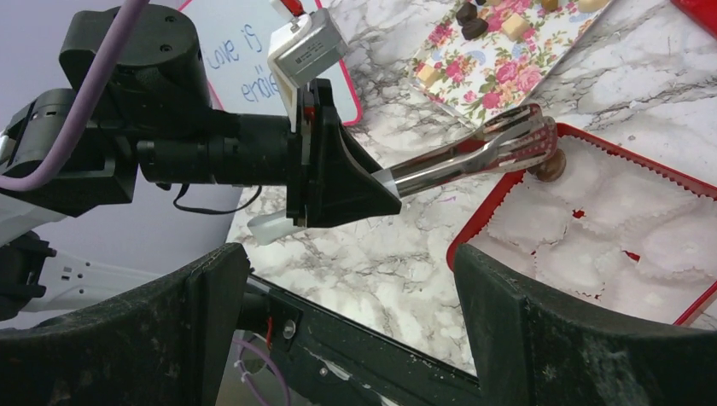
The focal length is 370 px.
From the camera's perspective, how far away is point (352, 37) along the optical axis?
742mm

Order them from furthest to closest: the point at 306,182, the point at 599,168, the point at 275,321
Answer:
the point at 275,321 > the point at 599,168 > the point at 306,182

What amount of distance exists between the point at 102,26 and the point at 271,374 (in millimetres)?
554

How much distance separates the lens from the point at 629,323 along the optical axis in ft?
0.228

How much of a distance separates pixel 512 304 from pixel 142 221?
32.83 inches

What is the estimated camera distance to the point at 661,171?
0.305 metres

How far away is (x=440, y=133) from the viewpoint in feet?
1.713

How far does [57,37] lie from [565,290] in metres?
0.866

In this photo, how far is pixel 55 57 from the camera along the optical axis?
64.7 cm

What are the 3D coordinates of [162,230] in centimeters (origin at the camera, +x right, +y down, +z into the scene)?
(-42.4, 6.0, 79.9)

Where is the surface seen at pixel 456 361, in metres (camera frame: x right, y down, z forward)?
(0.109, 0.177, 0.411)

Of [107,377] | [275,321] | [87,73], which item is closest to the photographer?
[107,377]

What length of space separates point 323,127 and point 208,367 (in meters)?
0.174

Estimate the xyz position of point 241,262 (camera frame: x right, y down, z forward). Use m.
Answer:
(-0.046, 0.023, 0.145)

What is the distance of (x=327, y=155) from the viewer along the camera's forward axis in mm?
271

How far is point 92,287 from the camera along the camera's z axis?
1.468 feet

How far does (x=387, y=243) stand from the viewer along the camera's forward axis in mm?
526

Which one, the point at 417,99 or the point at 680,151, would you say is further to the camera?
the point at 417,99

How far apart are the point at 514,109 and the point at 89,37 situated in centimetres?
31.2

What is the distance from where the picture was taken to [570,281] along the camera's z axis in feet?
1.157

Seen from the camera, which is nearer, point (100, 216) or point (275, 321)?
point (275, 321)

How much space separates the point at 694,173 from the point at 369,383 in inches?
16.33

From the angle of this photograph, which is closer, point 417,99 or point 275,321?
point 417,99
